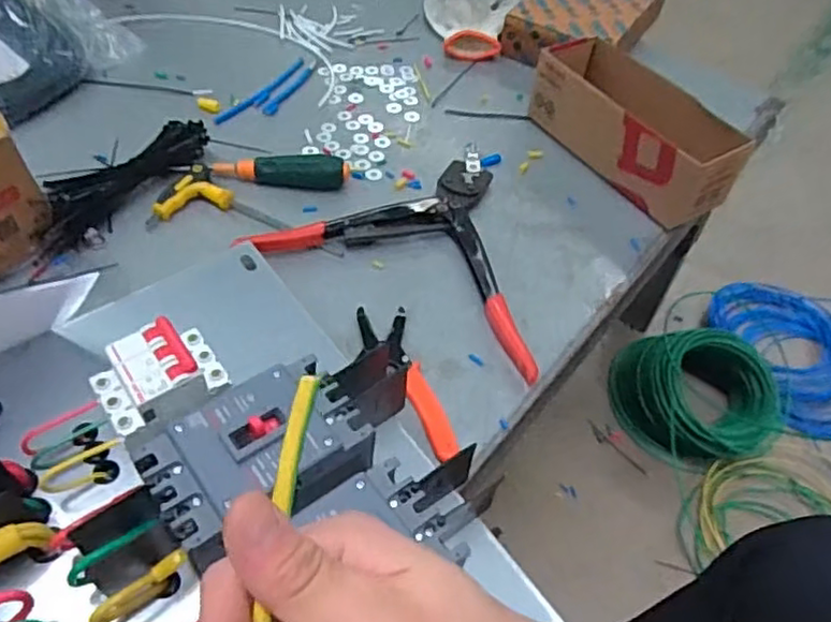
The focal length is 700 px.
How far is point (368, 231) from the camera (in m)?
0.634
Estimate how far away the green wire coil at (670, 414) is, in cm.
103.1
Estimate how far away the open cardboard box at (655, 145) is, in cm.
73.2
